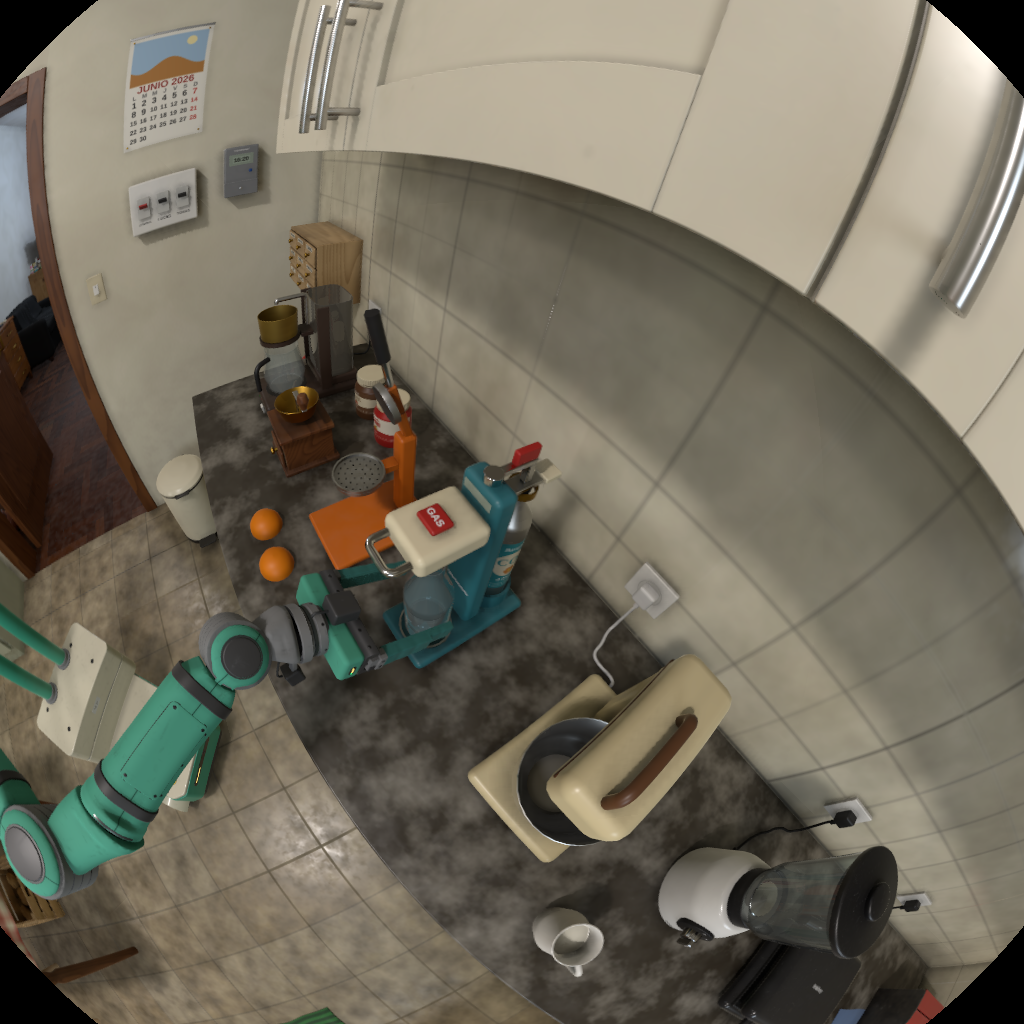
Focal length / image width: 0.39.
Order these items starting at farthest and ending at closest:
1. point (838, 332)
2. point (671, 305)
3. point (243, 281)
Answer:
point (243, 281), point (671, 305), point (838, 332)

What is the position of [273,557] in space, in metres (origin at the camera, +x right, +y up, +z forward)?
(-0.435, -0.083, 0.632)

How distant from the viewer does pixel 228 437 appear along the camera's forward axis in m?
0.82

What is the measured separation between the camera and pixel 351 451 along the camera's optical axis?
877 mm

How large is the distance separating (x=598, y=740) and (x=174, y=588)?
1.90 m

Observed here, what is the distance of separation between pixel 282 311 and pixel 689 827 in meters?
1.44

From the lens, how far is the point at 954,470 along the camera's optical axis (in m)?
0.23

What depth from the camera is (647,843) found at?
47.7cm

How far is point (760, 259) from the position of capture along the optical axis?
0.10m

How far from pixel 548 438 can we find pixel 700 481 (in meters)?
0.30

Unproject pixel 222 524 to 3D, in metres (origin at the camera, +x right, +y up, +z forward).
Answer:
(-0.602, -0.026, 0.674)

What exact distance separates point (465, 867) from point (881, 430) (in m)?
0.78

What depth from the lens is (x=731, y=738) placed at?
2.017 feet

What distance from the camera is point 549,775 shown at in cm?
51.4

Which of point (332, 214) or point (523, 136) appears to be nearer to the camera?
point (523, 136)

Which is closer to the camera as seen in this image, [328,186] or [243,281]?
[328,186]

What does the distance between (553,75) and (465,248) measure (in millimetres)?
654

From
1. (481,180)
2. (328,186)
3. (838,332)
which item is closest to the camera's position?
(838,332)

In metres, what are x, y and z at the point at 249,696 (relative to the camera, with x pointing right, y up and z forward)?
(-1.014, -0.713, 1.184)

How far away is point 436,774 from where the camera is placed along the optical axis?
1.664 feet

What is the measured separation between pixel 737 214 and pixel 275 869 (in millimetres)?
1774

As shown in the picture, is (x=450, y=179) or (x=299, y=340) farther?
(x=299, y=340)

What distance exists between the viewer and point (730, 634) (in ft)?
1.81
